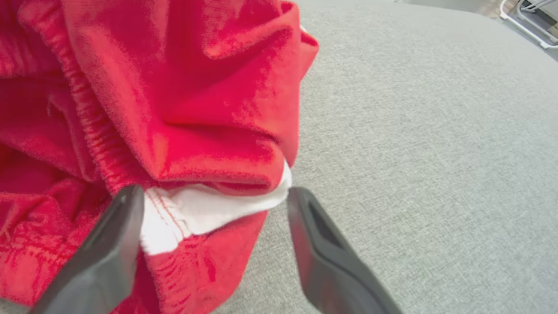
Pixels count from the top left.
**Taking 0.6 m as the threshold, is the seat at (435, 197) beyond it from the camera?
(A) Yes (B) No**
(B)

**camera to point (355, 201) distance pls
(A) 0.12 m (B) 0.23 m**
(B)

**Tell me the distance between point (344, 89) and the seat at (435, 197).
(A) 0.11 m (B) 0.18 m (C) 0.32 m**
(A)

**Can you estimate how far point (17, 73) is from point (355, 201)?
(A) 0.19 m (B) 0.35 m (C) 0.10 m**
(A)

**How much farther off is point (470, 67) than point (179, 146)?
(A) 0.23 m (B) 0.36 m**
(B)

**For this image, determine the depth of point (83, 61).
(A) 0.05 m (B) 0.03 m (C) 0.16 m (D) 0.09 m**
(D)

